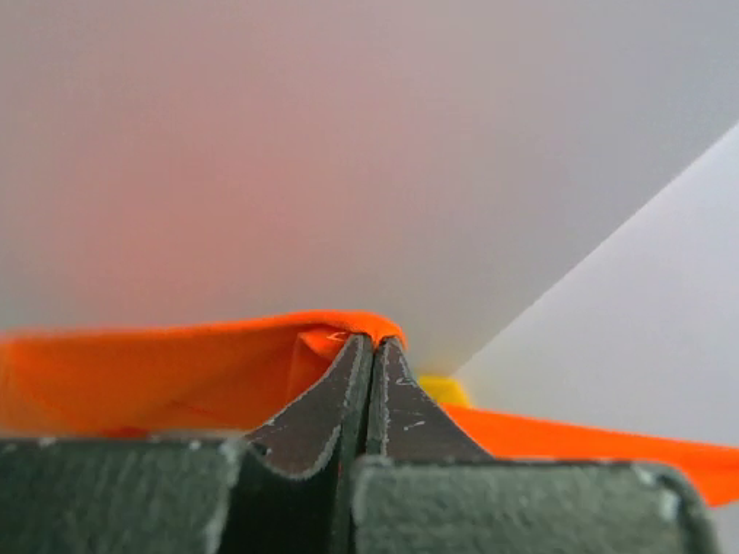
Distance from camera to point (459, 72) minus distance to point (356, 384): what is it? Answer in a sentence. The distance from the camera to point (459, 72) minus the distance to point (356, 384) comes out to 48.9cm.
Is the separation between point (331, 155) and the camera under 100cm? Yes.
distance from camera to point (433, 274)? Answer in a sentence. From the viewpoint of this photo, point (433, 274) is 85.7cm away.
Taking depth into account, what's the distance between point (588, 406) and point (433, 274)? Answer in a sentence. In the real scene, point (588, 406) and point (433, 274) are separated by 34.8cm, point to point.
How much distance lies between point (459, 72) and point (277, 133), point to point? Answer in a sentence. Between point (459, 72) and point (277, 133), the distance is 20.1cm.
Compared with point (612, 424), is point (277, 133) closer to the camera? Yes.
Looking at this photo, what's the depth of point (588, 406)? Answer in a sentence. Point (588, 406) sits 92.3cm from the camera.
